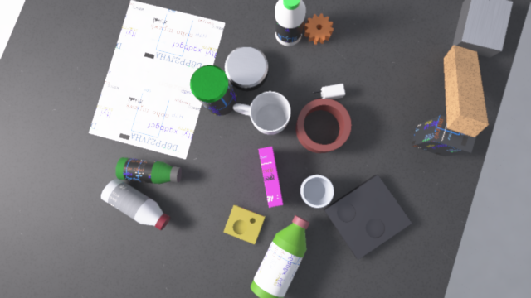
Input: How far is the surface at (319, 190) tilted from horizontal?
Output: 1 degree
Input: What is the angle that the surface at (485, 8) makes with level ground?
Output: 0 degrees
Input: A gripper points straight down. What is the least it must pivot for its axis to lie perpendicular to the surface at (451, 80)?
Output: 90 degrees
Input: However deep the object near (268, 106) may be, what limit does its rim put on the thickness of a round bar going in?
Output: 3 inches
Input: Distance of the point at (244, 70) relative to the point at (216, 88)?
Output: 4 inches
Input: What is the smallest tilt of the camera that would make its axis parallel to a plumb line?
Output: 6 degrees
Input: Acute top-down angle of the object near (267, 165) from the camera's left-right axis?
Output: 80 degrees
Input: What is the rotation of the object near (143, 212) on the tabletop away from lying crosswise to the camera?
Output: 31 degrees
